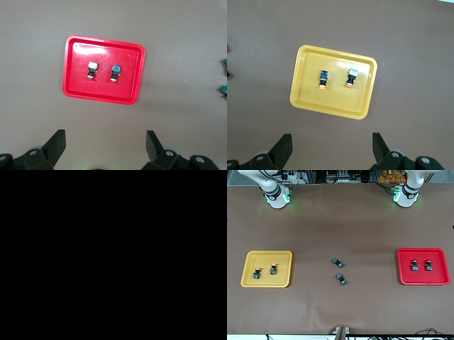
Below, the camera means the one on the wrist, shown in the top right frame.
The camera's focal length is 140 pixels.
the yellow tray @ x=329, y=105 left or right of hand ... left
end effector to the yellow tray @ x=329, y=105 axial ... 43.1cm
